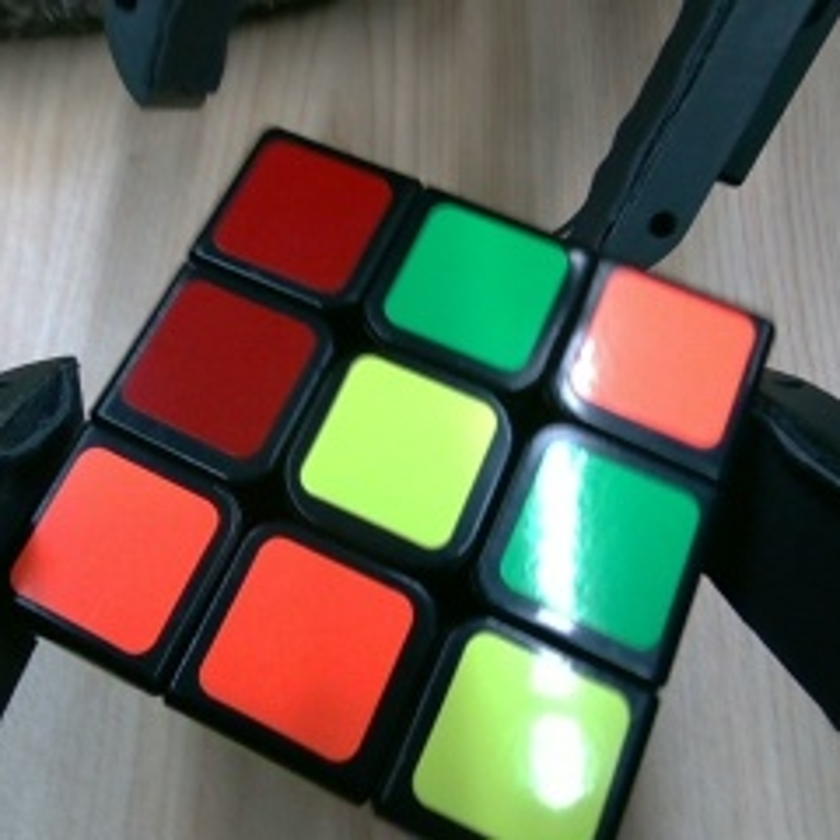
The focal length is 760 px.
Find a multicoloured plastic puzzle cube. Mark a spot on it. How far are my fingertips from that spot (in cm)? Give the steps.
Where the fingertips would meet: at (400, 433), depth ≈ 11.2 cm
Multicoloured plastic puzzle cube: at (372, 530), depth ≈ 6.2 cm
Forward = object depth - fingertip depth = 6.2 - 11.2 = -5.0 cm
Right of the fingertips ≈ -0.7 cm
Down from the fingertips ≈ 0.7 cm
Straight-line distance = √(forward² + right² + down²) = √((-5.0)² + (-0.7)² + 0.7²) = 5.1 cm
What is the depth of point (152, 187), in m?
0.146
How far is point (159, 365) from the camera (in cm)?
6.7
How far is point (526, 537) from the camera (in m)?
0.061
